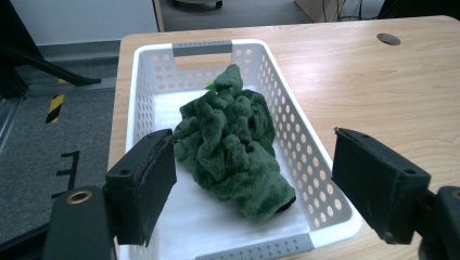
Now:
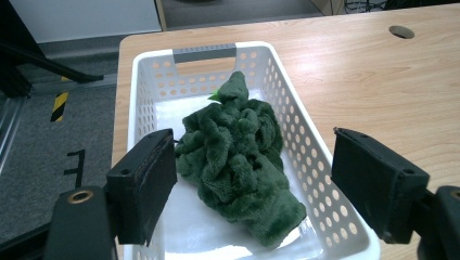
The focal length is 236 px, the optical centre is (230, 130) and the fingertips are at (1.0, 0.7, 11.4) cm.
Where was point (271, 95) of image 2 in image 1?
[265, 90]
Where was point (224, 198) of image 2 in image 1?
[217, 176]
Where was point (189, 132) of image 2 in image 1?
[186, 119]
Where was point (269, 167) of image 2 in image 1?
[261, 150]
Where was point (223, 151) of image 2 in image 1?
[218, 129]
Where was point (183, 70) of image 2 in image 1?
[182, 65]
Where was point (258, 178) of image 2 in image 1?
[250, 158]
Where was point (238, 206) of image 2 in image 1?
[230, 183]
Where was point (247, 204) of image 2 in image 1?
[240, 181]
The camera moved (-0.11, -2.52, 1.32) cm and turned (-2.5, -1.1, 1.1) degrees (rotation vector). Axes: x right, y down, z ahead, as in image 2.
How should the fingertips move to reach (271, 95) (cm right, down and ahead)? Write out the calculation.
In image 1: (265, 90)
Lens distortion: small
With the camera's turn undone = (265, 90) rotated by (2.5, 1.1, -1.1) degrees = (269, 78)
Parallax in y = 78 - 95 = -17 px
Pixels from centre = 78 - 130 = -52 px
Depth = (focal length * move down - pixels from centre * move ahead) / parallax = (236 * (-2.52) - (-52) * 1.32) / (-17) = (-594.72 - (-68.64)) / (-17) = -526.08 / (-17) = 30.9 cm
Right of the camera = (x - centre x) * depth / focal length = (271 - 230) * 30.9 / 236 = 5.4 cm
Down from the camera = (y - centre y) * depth / focal length = (95 - 130) * 30.9 / 236 = -4.6 cm
From the fingertips = (right, down, depth) - fingertips = (5.4, -4.6, 30.9) - (1.0, 0.7, 11.4) = (4.4, -5.3, 19.5) cm
Is that point where the fingertips would close? no
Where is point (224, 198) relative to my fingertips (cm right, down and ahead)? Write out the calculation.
In image 1: (217, 176)
Lens distortion: small
With the camera's turn undone = (217, 176) rotated by (2.5, 1.1, -1.1) degrees = (222, 166)
Parallax in y = 166 - 198 = -32 px
Pixels from centre = 166 - 130 = 36 px
Depth = (focal length * move down - pixels from centre * move ahead) / parallax = (236 * (-2.52) - 36 * 1.32) / (-32) = (-594.72 - 47.52) / (-32) = -642.24 / (-32) = 20.1 cm
Right of the camera = (x - centre x) * depth / focal length = (224 - 230) * 20.1 / 236 = -0.5 cm
Down from the camera = (y - centre y) * depth / focal length = (198 - 130) * 20.1 / 236 = 5.8 cm
From the fingertips = (right, down, depth) - fingertips = (-0.5, 5.8, 20.1) - (1.0, 0.7, 11.4) = (-1.5, 5.1, 8.7) cm
Is that point where the fingertips would close? no
